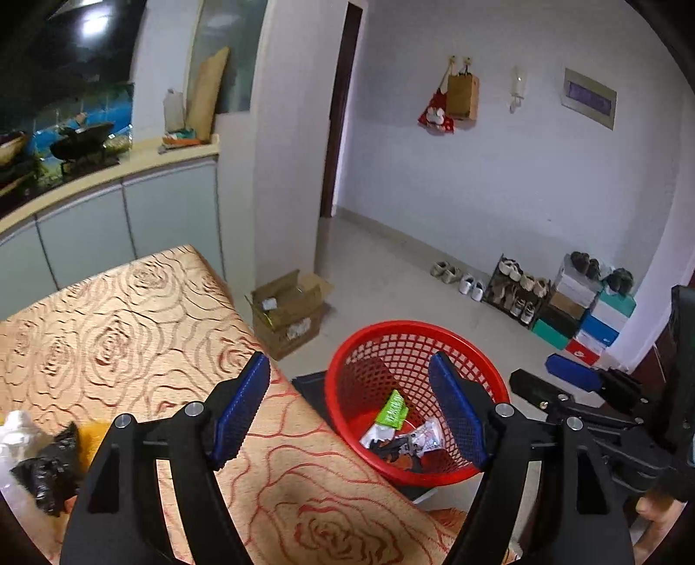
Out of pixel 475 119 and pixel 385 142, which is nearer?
pixel 475 119

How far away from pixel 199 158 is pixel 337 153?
153.9 centimetres

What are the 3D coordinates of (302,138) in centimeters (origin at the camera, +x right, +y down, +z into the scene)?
(-15.3, -51.5, 80.8)

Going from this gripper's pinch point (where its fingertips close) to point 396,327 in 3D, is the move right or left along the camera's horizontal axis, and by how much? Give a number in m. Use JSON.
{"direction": "right", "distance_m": 0.061}

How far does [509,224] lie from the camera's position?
151.1cm

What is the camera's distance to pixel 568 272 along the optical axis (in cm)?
119.9

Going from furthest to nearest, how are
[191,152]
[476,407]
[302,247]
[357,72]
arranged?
[357,72], [302,247], [191,152], [476,407]

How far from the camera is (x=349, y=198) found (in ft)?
7.58

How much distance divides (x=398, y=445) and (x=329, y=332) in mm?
933

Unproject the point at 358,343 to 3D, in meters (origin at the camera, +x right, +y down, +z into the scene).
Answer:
(0.013, 0.062, 0.301)

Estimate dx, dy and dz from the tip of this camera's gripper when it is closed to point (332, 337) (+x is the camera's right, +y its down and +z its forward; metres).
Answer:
(-0.066, 0.187, 1.074)

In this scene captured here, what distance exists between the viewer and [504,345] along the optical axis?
1288 millimetres

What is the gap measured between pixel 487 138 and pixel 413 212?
0.82 metres

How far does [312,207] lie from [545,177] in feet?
4.70

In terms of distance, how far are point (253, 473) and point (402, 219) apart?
6.851ft

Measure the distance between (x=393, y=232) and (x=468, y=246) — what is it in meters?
0.64

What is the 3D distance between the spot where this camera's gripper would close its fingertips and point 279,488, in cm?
12.3

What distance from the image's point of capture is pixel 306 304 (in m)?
1.04

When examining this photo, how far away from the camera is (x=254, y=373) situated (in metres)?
0.10

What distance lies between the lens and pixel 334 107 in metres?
1.80

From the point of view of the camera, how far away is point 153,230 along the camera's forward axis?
0.78 m

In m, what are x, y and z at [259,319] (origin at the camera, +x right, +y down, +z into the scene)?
(-0.341, 0.117, 0.997)

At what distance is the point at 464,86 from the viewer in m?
1.21

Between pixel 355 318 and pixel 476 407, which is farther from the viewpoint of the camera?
pixel 355 318

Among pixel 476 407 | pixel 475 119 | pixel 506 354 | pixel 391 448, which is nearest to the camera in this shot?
pixel 476 407

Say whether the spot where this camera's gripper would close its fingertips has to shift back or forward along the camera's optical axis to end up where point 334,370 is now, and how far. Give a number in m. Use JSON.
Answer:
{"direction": "forward", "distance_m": 0.126}

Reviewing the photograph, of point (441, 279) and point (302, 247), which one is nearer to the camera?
point (302, 247)
